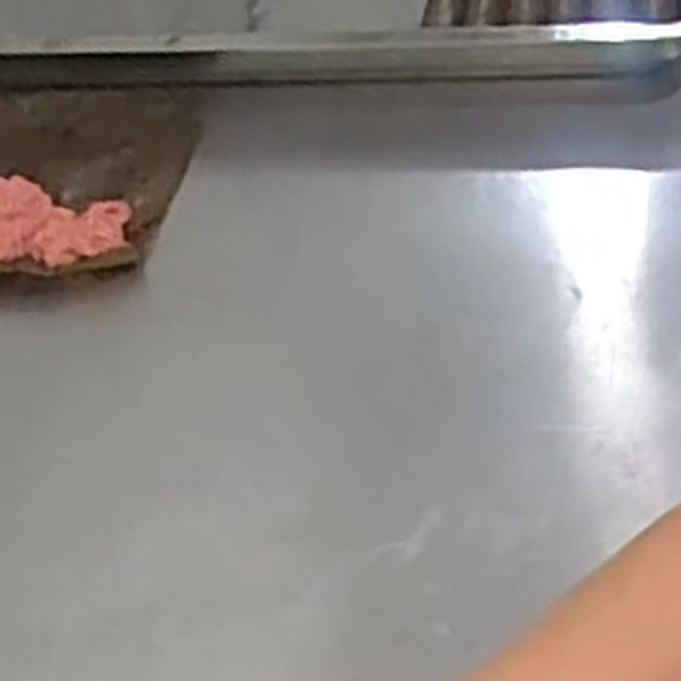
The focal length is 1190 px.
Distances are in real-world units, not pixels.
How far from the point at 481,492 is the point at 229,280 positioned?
21.7 centimetres

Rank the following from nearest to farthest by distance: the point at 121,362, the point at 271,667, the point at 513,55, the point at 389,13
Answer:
the point at 271,667 → the point at 121,362 → the point at 513,55 → the point at 389,13

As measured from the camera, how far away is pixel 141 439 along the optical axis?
0.62m

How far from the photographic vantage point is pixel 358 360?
642mm

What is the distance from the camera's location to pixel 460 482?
1.916 ft

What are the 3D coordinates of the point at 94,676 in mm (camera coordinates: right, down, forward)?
(-112, 153, 542)

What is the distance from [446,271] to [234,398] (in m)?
0.14

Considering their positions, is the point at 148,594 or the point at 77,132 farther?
the point at 77,132

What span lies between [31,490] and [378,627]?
19.5 cm

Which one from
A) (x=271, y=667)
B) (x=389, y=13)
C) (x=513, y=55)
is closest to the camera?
(x=271, y=667)

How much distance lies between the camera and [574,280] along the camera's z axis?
675 millimetres

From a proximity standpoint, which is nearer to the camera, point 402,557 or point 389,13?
point 402,557

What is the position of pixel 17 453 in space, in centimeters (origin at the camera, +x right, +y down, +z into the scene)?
(-16.6, 6.0, 63.7)

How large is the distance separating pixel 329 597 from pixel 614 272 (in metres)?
0.26

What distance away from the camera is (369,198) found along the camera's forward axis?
0.75m

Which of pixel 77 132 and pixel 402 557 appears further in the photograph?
pixel 77 132

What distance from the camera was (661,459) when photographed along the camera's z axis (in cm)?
58.0

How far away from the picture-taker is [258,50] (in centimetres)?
81.8

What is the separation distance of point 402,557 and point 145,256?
26.9 centimetres

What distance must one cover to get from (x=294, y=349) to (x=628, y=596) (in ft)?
1.10

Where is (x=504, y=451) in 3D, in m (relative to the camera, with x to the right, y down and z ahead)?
(0.083, 0.056, 0.595)

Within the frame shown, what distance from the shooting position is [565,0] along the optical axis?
0.85 meters

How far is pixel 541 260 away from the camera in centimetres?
68.4
